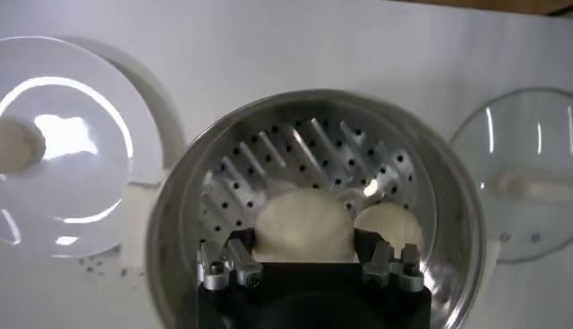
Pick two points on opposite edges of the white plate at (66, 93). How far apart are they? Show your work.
Real size ≈ 31.4 cm
Opposite edges: (81, 48), (81, 256)
Size in pixels = 256 − 48 = 208 px
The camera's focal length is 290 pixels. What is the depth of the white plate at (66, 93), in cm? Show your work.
Depth = focal length × real size ÷ size in pixels = 290 × 31.4 ÷ 208 = 43.8 cm
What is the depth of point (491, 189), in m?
0.474
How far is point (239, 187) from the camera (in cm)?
31.5
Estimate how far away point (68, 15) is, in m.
0.403
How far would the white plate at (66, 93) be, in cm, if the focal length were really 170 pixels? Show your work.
Depth = focal length × real size ÷ size in pixels = 170 × 31.4 ÷ 208 = 25.7 cm
